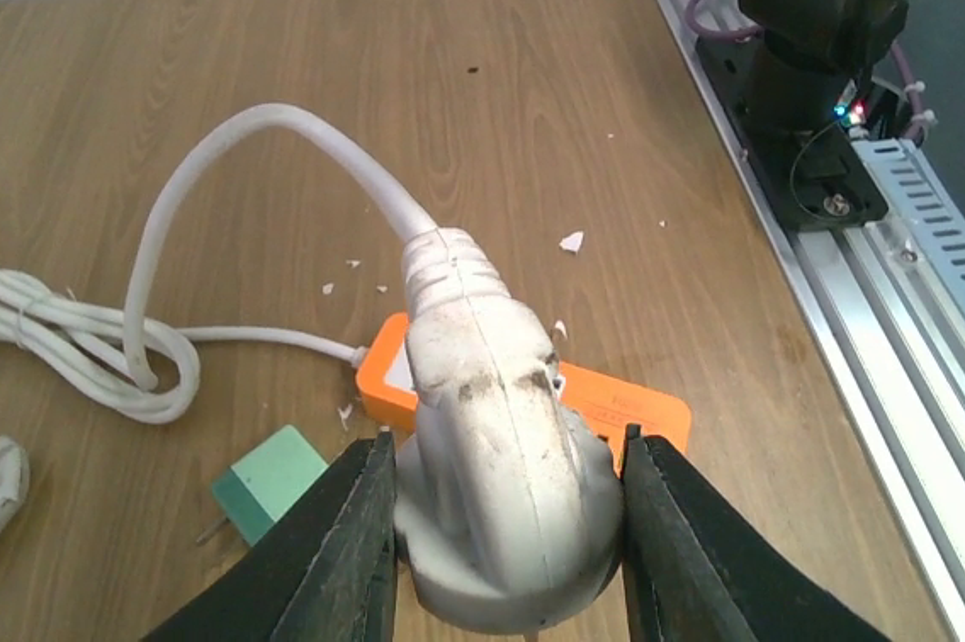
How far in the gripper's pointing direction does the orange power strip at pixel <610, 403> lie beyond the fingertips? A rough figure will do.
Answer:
18 cm
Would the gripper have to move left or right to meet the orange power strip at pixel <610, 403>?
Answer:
right
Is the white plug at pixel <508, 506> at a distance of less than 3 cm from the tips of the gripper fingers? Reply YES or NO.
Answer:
YES
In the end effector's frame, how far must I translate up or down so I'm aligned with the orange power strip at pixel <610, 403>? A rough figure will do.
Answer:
13 cm down
